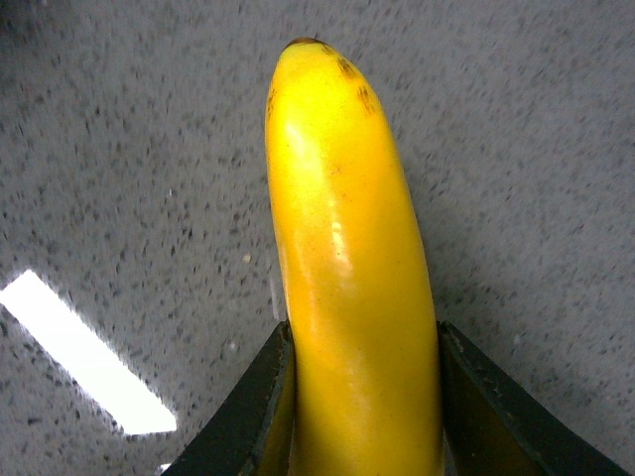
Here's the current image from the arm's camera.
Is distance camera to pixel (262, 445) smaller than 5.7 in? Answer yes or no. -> Yes
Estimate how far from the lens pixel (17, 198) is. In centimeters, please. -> 12.8 cm
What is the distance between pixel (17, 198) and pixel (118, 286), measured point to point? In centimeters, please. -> 4.4 cm
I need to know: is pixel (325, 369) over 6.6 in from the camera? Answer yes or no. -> No
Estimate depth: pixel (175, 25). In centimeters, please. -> 15.0 cm
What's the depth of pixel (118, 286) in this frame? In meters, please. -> 0.127 m
